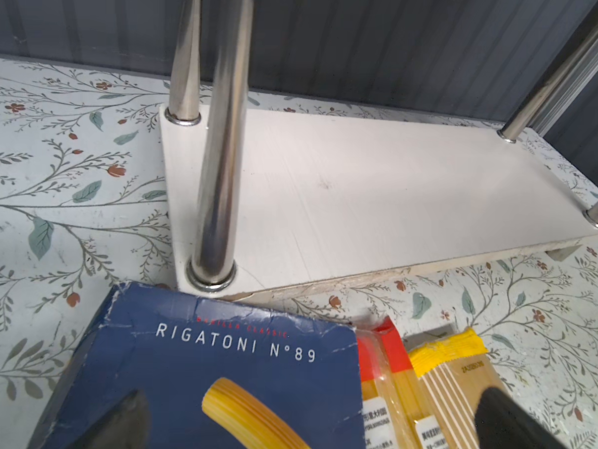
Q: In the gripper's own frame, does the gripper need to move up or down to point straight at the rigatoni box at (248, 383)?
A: It's down in the gripper's frame.
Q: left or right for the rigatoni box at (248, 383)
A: The rigatoni box at (248, 383)? left.
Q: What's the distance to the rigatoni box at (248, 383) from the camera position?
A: Depth: 17.2 centimetres.
